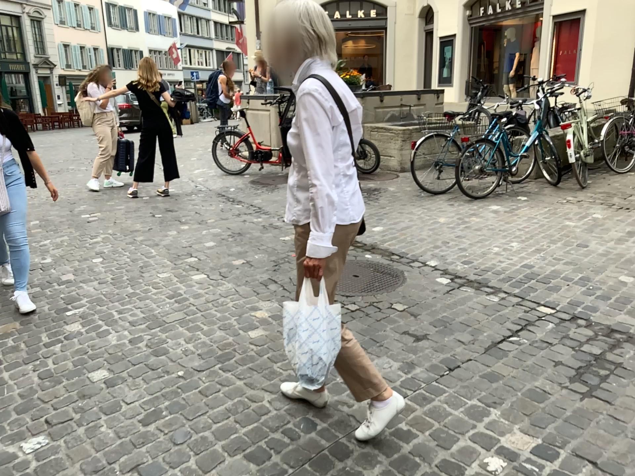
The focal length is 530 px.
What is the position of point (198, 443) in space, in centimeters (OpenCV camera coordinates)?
(-45, 81, 209)

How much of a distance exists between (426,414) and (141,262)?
279cm

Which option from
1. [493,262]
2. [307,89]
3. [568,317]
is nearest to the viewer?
[307,89]

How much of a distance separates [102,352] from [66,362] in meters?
0.17

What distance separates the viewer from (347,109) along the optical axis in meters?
1.81

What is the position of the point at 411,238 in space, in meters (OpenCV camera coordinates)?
(0.87, 0.00, 4.66)

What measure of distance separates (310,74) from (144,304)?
2.21 meters

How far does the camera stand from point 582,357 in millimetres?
2676

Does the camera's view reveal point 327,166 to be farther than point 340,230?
No

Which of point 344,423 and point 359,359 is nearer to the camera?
point 359,359

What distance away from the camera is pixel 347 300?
134 inches

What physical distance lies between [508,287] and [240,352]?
190 cm

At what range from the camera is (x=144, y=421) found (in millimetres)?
2252

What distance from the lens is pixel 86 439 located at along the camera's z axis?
217 centimetres

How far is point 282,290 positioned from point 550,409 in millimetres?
1872

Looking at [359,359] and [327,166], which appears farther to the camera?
[359,359]

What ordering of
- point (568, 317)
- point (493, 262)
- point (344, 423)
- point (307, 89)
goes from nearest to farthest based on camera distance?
point (307, 89), point (344, 423), point (568, 317), point (493, 262)

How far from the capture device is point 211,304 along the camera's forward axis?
338 cm

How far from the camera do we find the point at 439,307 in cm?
330

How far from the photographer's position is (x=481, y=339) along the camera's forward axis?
9.41 feet

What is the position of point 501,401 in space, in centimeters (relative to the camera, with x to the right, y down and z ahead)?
(82, 71, 229)

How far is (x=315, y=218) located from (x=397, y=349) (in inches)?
49.3

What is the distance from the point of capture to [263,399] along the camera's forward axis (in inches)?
93.0
